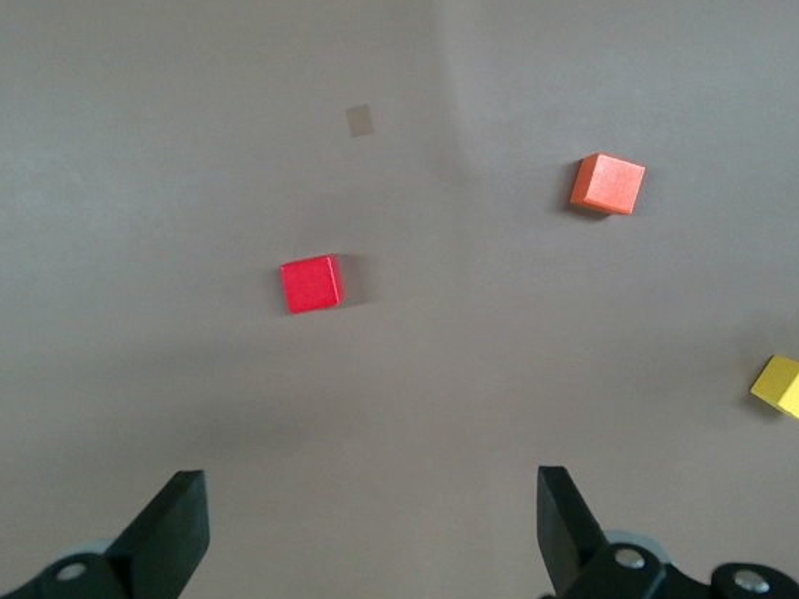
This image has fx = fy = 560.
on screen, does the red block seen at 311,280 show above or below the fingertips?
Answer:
above
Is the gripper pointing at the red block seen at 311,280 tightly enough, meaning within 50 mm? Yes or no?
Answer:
no
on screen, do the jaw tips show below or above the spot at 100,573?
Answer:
above
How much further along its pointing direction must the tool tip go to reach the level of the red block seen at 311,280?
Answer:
14.9 in
